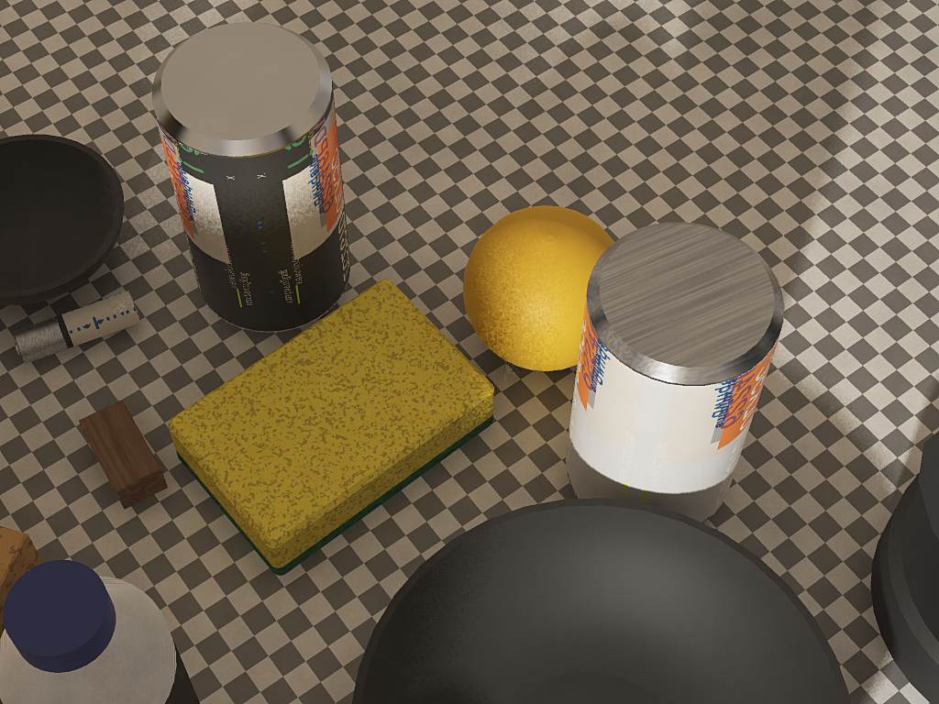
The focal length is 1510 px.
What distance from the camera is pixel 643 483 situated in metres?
0.547

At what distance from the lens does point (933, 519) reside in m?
0.504

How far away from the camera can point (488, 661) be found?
55.1cm

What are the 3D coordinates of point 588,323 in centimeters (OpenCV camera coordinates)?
(4.0, -1.0, 50.5)

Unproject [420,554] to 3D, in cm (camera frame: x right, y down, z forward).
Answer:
(-1.9, 7.8, 58.3)

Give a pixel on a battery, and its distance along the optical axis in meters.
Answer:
[76, 327], 0.623 meters

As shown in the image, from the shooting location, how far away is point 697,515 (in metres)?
0.575

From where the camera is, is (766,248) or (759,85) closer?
(766,248)

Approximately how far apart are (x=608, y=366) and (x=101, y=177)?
26.9 cm

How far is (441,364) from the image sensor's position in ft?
1.961

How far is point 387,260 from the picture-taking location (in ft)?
2.161

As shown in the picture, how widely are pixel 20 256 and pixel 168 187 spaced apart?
72 mm

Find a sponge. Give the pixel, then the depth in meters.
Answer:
(332, 424), 0.583 meters

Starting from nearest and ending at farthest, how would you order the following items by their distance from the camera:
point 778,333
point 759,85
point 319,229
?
point 778,333, point 319,229, point 759,85

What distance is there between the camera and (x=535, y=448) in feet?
1.997

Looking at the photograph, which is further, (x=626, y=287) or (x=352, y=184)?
(x=352, y=184)

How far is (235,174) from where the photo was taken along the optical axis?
545 millimetres

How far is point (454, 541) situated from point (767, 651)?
0.118 m

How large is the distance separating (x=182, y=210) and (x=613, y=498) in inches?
7.88
